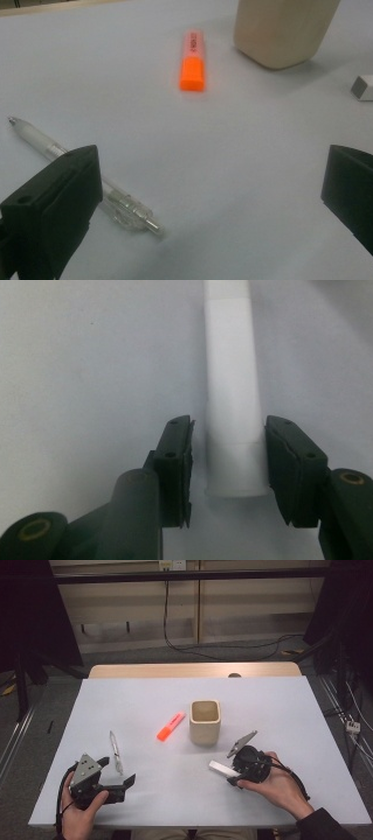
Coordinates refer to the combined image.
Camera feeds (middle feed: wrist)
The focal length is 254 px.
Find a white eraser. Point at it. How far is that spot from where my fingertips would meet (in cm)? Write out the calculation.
Where the fingertips would meet: pixel (225, 434), depth ≈ 11.2 cm
White eraser: pixel (231, 397), depth ≈ 8.1 cm
Forward = object depth - fingertip depth = 8.1 - 11.2 = -3.1 cm
Right of the fingertips ≈ -0.1 cm
Down from the fingertips ≈ -1.4 cm
Straight-line distance = √(forward² + right² + down²) = √((-3.1)² + (-0.1)² + (-1.4)²) = 3.4 cm
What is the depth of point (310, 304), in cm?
12.0
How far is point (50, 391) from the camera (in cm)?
12.1
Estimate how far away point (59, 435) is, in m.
0.118
